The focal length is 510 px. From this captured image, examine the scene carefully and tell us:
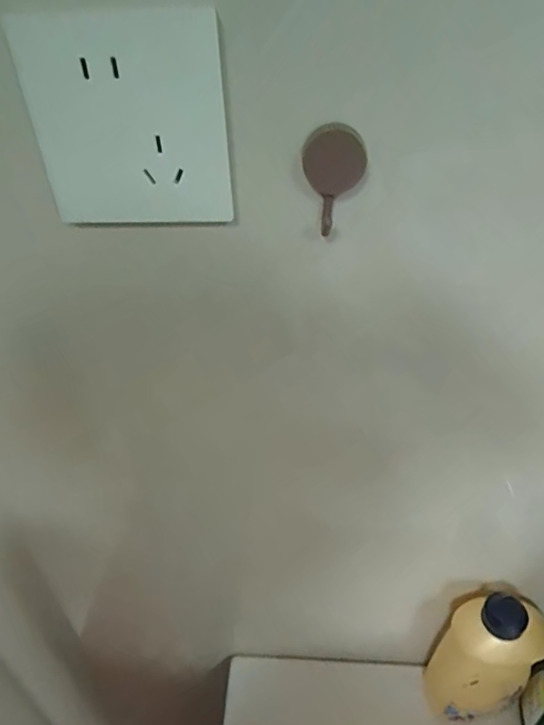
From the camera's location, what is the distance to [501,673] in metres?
0.429

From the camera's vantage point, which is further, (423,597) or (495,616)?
(423,597)

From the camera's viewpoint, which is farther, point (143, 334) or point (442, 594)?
point (442, 594)

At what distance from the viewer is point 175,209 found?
0.294m

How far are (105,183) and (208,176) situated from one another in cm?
7.4

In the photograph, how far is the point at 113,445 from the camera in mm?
393

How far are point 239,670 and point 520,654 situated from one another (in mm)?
286

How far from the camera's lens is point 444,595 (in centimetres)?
46.9

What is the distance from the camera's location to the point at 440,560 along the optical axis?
45.9 centimetres

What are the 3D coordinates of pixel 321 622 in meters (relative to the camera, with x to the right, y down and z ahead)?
(0.050, 0.263, 0.518)

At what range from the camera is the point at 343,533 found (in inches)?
18.46

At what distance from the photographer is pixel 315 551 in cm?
47.8

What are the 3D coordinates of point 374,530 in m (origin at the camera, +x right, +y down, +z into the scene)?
(0.092, 0.152, 0.464)

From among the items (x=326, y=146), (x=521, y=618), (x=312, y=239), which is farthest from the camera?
(x=521, y=618)

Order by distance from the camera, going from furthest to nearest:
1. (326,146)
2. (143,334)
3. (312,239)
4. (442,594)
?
(442,594)
(143,334)
(312,239)
(326,146)

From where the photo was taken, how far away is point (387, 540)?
1.527ft

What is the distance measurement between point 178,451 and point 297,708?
1.077 feet

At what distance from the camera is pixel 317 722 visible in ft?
1.709

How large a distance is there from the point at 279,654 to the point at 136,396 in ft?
1.204

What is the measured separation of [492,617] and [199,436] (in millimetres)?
271

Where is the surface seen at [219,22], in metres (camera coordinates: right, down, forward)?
(-0.021, -0.137, 0.206)

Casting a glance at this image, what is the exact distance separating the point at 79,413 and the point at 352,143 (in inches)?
10.27

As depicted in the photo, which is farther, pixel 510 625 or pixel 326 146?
pixel 510 625
